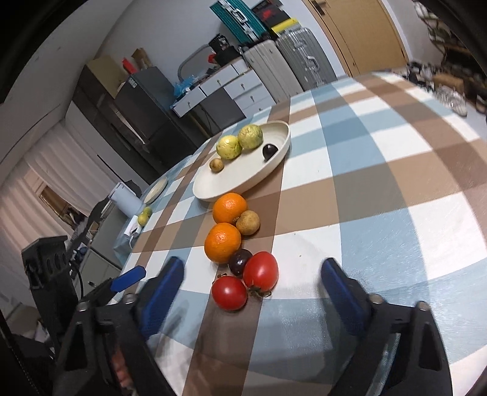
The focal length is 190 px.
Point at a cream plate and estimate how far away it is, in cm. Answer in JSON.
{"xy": [240, 174], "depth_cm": 30.9}
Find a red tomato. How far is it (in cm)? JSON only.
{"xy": [229, 292], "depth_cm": 13.7}
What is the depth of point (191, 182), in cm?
44.3
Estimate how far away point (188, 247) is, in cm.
26.2
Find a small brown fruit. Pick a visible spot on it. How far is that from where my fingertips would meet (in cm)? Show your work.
Where the fingertips would meet: pixel (253, 262), depth: about 12.9 cm
Small brown fruit: pixel (247, 224), depth: about 19.1 cm
Ahead = object depth - fingertip depth = 19.1 - 12.9 = 6.2 cm
Right of the fingertips: about -0.6 cm
Down from the fingertips: about -2.2 cm
Distance = sqrt(ahead^2 + right^2 + down^2) = sqrt(6.2^2 + (-0.6)^2 + (-2.2)^2) = 6.6 cm
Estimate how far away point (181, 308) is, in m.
0.187
